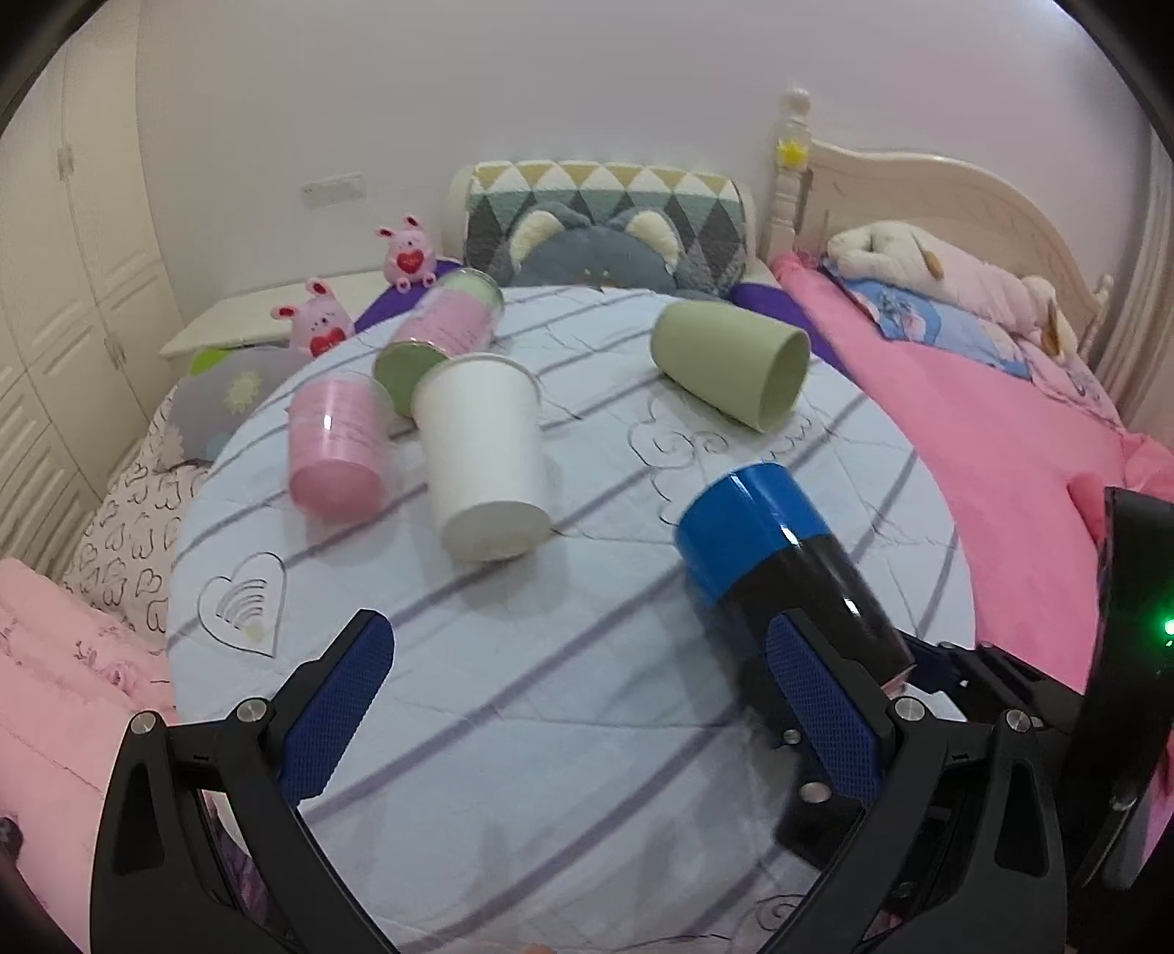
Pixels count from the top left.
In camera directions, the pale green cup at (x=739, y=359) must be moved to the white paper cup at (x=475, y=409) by 0.154 m to the left, 0.044 m down and 0.057 m back.
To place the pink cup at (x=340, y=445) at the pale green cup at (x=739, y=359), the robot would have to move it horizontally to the right in the image.
